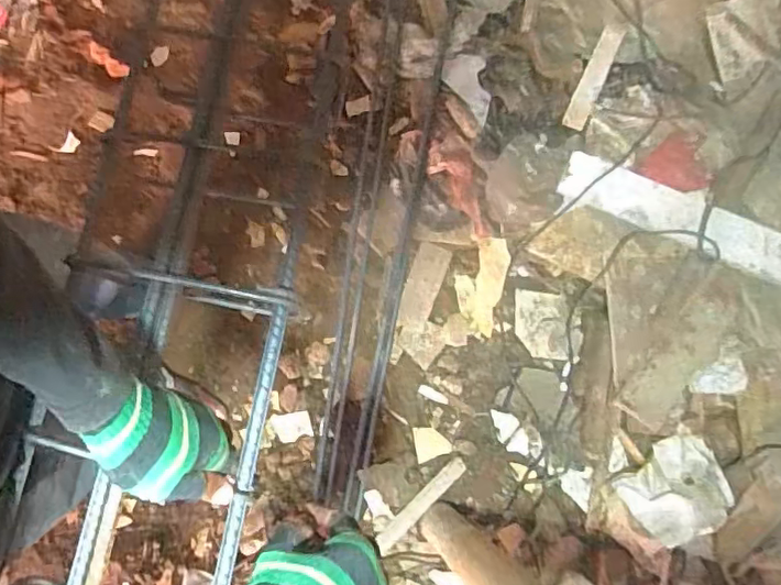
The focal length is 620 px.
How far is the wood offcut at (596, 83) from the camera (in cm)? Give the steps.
Edges: (616, 23), (570, 129)
Real span ≈ 25.9 cm
Span in the image = √((616 − 570)² + (129 − 23)²) = 116 px
Distance = focal length × real span ÷ span in the image = 620 × 25.9 ÷ 116 = 138.4 cm
